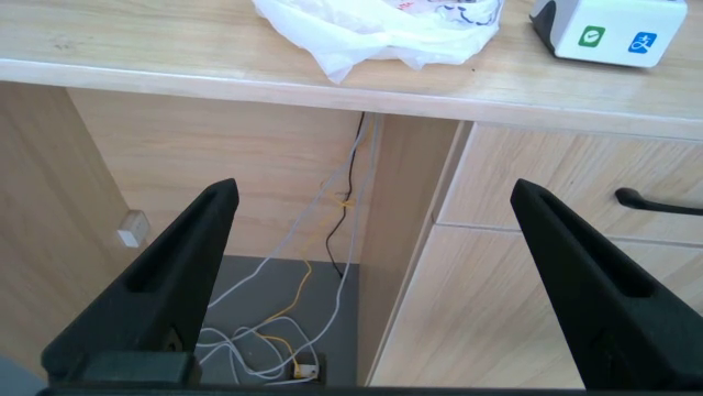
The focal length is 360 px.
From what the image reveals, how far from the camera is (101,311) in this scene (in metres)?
0.075

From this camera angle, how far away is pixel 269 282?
4.012ft

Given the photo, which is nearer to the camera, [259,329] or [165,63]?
[165,63]

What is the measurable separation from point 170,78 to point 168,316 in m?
0.229

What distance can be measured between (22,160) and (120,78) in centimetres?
69.0

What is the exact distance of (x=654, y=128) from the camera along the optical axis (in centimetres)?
28.4

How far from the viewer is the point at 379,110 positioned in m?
0.269

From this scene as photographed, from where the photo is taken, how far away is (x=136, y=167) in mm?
992

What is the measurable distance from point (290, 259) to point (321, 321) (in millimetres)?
254

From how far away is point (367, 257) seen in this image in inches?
40.12

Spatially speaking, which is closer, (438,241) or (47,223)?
(438,241)

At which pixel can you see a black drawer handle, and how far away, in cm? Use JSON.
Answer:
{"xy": [631, 198], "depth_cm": 33.2}

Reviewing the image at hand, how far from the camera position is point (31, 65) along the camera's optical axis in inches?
10.01

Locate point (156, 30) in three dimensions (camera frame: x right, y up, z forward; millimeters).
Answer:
(-173, 159, 320)

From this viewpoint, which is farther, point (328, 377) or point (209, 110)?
point (328, 377)

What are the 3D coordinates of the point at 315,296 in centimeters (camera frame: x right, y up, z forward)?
(-11.6, -28.8, 119.9)

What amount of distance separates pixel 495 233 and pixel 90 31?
42.5 cm

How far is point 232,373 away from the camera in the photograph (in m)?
1.050
